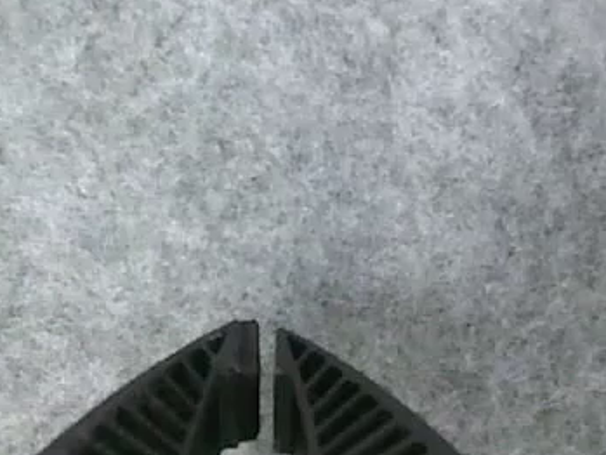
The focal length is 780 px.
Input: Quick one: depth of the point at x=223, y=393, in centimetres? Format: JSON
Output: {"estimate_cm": 11.4}
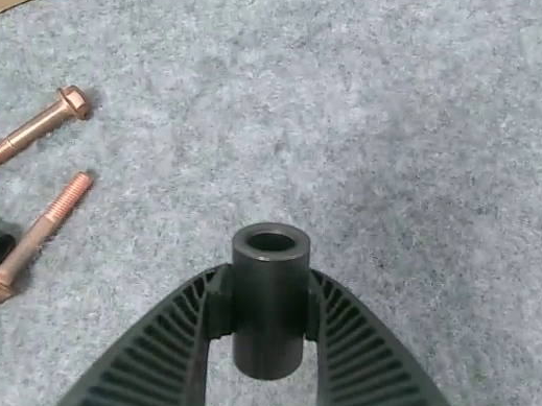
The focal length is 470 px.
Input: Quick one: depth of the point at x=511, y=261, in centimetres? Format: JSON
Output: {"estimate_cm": 22.3}
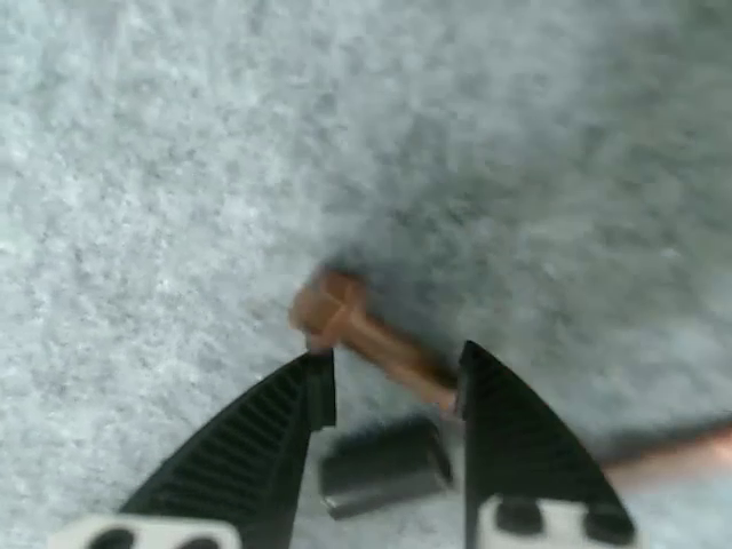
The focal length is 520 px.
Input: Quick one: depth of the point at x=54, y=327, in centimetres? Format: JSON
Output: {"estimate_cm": 13.4}
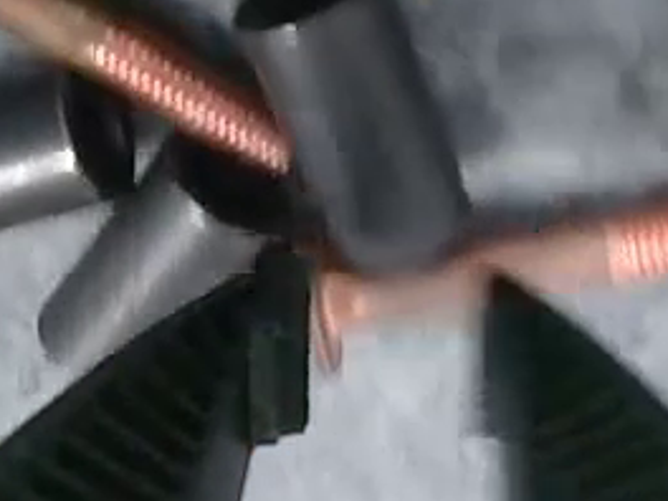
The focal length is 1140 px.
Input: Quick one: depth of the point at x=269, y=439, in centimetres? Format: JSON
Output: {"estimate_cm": 12.0}
